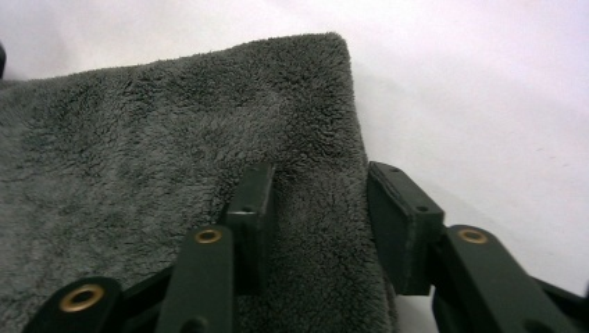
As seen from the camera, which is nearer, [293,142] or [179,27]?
[293,142]

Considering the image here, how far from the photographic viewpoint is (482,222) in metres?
0.111

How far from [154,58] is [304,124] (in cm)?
11.7

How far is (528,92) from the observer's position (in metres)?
0.134

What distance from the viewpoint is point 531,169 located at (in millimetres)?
118

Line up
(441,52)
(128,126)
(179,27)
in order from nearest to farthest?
(128,126)
(441,52)
(179,27)

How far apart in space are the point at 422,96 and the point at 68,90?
6.33 inches

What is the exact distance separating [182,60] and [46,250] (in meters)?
0.085

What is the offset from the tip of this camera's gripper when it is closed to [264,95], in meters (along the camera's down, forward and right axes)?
(-0.033, 0.000, -0.020)

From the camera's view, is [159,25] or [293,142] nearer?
[293,142]

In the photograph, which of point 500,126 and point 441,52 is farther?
point 441,52

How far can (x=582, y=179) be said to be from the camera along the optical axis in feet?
0.374

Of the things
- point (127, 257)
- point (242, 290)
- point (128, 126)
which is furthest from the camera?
point (128, 126)

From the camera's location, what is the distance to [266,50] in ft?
0.386

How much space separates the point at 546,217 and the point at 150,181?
0.473 ft

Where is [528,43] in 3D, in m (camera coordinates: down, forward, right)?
(-0.060, 0.147, 0.115)

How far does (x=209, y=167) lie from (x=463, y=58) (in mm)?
131

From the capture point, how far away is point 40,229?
0.347ft

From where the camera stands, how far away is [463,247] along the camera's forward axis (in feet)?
0.203

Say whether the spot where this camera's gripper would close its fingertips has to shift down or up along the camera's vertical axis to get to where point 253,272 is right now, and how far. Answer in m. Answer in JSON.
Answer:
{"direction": "down", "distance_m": 0.019}

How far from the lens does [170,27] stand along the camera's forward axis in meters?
0.181

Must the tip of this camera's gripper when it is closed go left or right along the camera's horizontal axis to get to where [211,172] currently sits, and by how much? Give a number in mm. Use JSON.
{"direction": "left", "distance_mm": 37}

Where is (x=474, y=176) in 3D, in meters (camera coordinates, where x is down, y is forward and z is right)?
(0.004, 0.119, 0.071)

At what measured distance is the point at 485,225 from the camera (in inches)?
4.33

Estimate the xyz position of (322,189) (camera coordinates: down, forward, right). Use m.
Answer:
(0.007, 0.096, 0.009)

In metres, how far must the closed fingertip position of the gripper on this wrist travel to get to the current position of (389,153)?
0.037

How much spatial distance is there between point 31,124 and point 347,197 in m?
0.145
